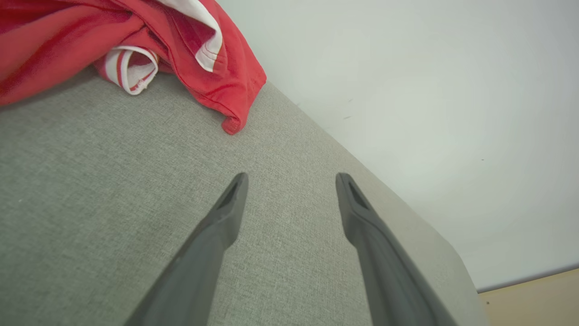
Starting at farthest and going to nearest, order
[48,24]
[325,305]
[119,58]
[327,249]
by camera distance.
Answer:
[327,249] > [325,305] > [119,58] > [48,24]

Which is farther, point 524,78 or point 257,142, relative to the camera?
point 524,78

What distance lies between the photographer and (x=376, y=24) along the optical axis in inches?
17.21

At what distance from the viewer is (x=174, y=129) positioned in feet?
0.584

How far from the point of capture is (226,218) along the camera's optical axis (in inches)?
3.12

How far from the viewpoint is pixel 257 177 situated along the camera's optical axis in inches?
8.14

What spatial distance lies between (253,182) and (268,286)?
83mm

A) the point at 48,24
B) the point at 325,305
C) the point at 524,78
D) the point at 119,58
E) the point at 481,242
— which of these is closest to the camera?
the point at 48,24

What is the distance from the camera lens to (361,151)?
2.084 feet

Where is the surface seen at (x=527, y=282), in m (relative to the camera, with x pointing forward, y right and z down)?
(0.941, 1.103, 0.575)

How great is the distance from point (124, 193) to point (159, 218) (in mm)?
25

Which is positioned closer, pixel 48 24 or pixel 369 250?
pixel 369 250

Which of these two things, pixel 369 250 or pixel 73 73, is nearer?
pixel 369 250

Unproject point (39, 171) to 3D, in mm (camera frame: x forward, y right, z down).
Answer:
(112, -132, 8)

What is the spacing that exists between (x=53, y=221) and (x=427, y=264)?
0.472m

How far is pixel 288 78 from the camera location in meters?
0.527

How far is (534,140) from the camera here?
548 millimetres

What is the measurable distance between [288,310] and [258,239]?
55 mm

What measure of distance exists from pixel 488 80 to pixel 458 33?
13.9 centimetres

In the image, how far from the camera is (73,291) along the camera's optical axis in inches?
3.92

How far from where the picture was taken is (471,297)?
47.8 centimetres

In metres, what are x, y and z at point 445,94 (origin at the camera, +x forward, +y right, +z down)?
(0.506, 0.368, -0.146)

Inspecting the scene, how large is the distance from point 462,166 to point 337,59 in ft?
1.582
